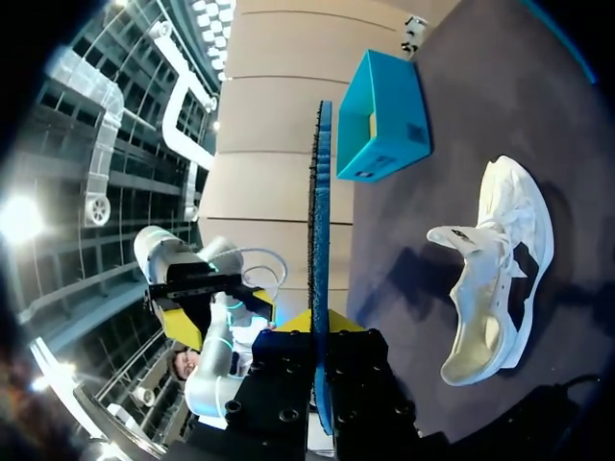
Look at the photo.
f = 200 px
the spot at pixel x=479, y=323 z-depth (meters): 0.2
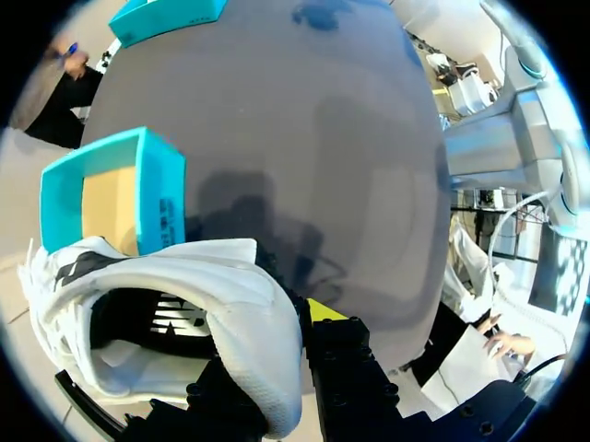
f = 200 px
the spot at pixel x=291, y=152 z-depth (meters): 0.3
